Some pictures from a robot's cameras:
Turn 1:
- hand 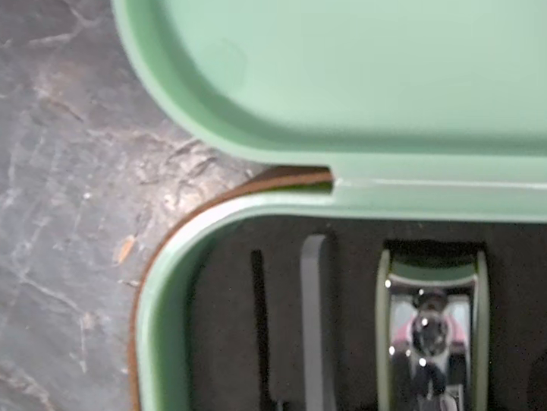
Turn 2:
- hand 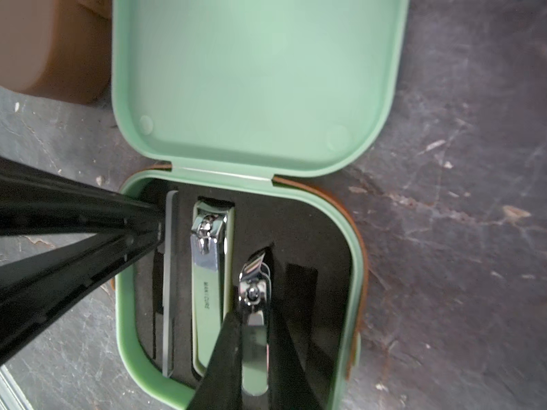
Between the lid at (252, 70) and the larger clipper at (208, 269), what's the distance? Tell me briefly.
Approximately 77 mm.

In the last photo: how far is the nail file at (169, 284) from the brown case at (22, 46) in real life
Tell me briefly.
They're about 117 mm apart.

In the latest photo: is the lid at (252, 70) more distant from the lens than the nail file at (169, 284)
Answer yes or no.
No.

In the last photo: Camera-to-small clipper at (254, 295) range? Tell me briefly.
I'd say 88 mm.

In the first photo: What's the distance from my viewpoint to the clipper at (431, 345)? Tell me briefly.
80 mm, roughly.

